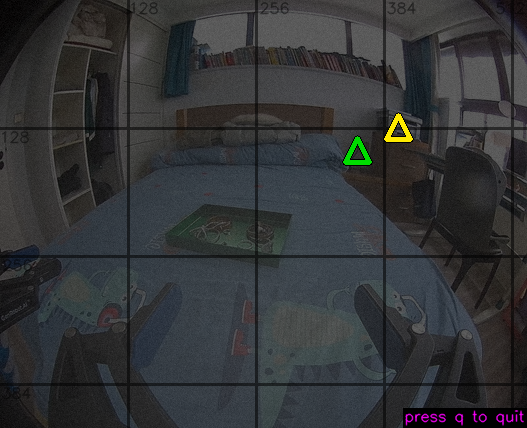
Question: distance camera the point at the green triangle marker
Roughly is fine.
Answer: About 187 cm.

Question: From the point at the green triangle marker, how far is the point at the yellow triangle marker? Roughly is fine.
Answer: Close to 53 cm.

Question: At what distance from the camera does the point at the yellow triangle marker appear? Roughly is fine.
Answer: Its depth is about 145 cm.

